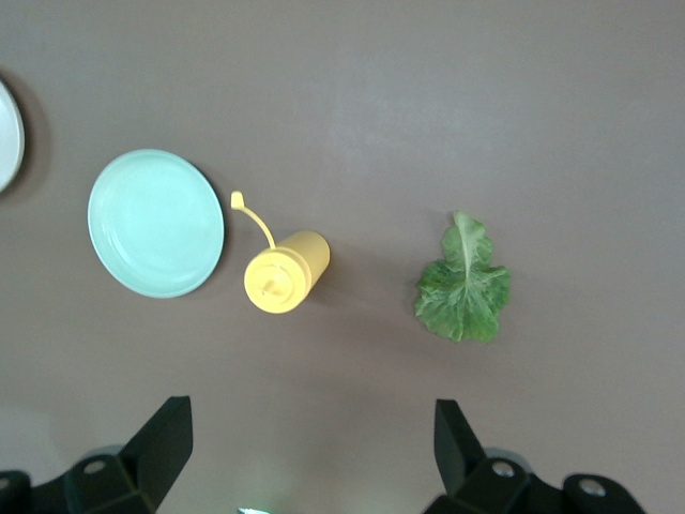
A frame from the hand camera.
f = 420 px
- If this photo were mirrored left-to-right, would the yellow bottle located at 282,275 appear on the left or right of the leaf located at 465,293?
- Right
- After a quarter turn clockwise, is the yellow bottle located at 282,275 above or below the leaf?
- Above
